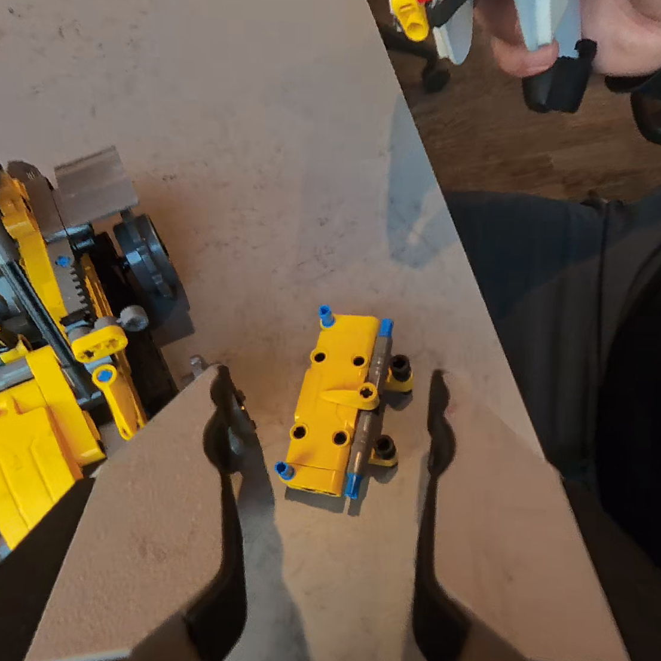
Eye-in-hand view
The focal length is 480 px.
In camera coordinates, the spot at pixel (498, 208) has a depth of 37.5 centimeters.
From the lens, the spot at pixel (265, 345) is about 21.6 centimeters away.
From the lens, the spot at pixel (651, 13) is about 26.3 centimeters away.
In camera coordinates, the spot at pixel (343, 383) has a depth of 18.4 centimeters.
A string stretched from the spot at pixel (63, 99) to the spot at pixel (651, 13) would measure 31.0 centimeters.
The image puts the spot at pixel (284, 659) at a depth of 14.8 centimeters.
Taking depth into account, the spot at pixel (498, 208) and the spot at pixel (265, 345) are 23.8 centimeters apart.
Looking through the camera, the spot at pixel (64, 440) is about 14.6 centimeters away.
